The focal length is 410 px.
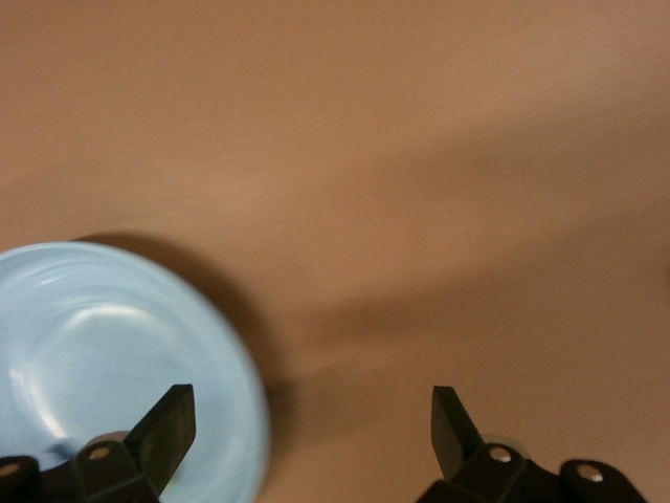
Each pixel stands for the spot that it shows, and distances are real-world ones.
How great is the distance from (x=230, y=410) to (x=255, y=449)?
0.097 ft

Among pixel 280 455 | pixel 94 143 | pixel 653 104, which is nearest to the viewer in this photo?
pixel 653 104

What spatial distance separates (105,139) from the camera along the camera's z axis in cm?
22.0

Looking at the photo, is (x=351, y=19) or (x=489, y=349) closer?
(x=351, y=19)

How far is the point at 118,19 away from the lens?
0.209m

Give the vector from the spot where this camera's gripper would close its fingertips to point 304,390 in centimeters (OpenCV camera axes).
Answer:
(-0.9, 1.5, 7.0)

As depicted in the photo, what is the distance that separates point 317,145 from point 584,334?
175 mm

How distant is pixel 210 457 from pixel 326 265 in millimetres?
135

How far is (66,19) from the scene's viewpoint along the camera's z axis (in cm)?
21.1

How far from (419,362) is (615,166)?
142mm

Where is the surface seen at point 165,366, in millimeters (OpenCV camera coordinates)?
(-100, 64, 235)

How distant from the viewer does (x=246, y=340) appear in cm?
23.2

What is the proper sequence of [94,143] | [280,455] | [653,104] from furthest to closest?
1. [280,455]
2. [94,143]
3. [653,104]

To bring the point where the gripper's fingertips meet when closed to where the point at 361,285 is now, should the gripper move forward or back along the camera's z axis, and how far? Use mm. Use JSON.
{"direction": "forward", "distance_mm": 57}

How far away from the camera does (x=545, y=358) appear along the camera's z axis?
0.221 meters

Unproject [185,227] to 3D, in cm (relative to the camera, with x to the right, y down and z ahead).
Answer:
(-8.4, -1.6, 22.4)

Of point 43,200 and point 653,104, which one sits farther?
point 43,200

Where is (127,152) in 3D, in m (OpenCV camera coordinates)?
(-0.115, -0.056, 0.220)

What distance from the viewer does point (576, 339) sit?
0.713ft

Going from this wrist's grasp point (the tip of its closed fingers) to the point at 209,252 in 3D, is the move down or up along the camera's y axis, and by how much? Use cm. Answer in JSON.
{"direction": "up", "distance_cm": 6.4}

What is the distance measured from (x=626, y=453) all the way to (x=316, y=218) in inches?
8.55

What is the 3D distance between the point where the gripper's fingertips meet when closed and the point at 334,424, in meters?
0.081

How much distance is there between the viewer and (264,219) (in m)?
0.220

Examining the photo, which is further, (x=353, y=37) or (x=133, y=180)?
(x=133, y=180)

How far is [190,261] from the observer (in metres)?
0.227

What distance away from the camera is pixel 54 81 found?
0.217 m

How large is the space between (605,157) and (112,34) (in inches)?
10.27
